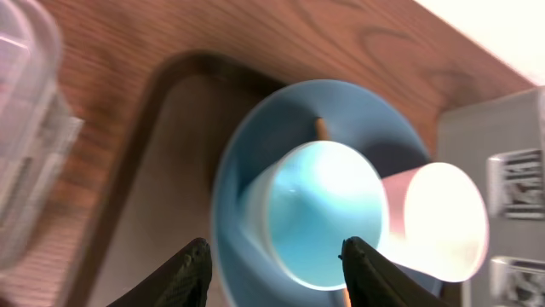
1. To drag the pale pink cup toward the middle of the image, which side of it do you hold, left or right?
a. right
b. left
b. left
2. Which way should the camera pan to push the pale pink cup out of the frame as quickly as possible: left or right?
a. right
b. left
b. left
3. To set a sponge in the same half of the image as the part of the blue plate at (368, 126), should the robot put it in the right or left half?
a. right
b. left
a. right
